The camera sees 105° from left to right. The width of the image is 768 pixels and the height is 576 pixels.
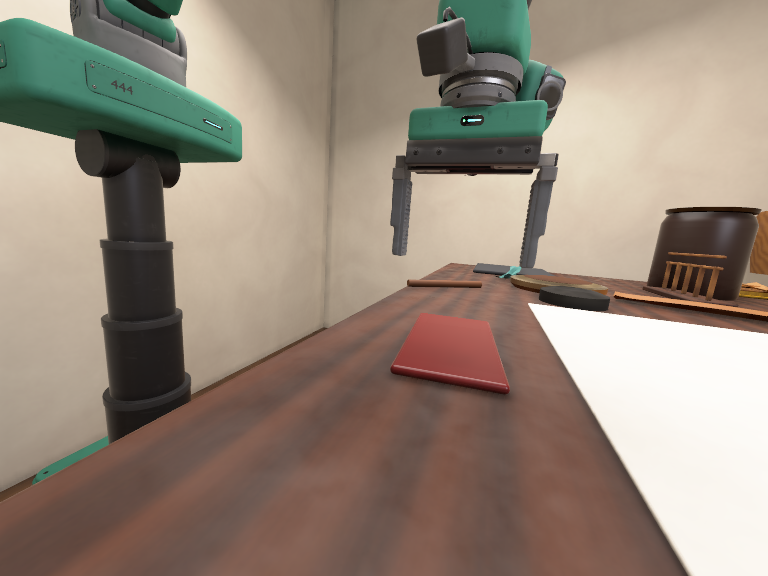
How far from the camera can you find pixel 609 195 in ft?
5.939

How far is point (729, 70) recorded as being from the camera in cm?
155.9

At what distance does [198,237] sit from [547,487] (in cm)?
163.5

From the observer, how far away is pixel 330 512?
0.117 m

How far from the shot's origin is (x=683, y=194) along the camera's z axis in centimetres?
169.4

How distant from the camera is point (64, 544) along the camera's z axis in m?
0.099

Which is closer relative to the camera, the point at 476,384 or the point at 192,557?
the point at 192,557

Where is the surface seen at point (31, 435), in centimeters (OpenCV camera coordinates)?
(-113.9, 47.7, 95.7)

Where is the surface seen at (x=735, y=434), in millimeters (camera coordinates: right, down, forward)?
(216, 90, 182)

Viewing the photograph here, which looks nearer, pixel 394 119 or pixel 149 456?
pixel 149 456

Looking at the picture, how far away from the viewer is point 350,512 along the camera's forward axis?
0.385ft

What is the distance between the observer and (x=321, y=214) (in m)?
2.394

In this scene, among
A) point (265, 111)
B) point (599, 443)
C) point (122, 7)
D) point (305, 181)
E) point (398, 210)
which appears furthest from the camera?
point (305, 181)

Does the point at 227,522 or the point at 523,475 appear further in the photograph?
the point at 523,475

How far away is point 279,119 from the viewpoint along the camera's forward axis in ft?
5.974

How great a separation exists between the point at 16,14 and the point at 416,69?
192.9 centimetres

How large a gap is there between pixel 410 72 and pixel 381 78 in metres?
0.218

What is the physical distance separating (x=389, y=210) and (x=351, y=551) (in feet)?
7.525

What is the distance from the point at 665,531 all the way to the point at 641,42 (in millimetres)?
2513

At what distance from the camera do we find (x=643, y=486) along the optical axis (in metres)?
0.137

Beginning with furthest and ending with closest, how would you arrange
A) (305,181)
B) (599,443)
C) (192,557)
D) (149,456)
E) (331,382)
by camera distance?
(305,181) > (331,382) > (599,443) > (149,456) > (192,557)

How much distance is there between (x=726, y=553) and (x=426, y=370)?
0.156 m

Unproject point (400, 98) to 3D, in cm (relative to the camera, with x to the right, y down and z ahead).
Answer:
(11.9, -136.9, 214.0)
